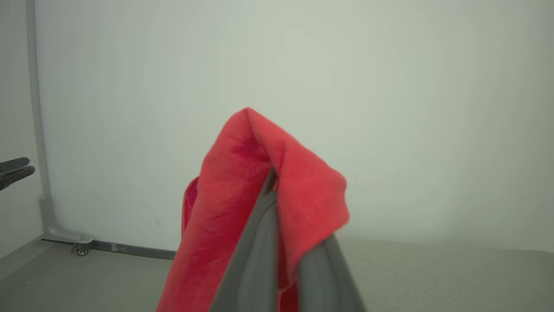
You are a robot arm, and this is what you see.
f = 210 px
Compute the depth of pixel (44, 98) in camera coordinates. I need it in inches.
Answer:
~31.9 in.
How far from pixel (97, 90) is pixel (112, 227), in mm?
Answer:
~587 mm.
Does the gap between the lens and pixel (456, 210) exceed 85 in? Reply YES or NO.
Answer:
NO.
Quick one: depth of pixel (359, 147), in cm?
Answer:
~83.8 cm.
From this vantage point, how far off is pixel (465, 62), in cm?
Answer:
~74.9 cm.
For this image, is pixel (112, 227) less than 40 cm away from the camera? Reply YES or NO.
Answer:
NO.
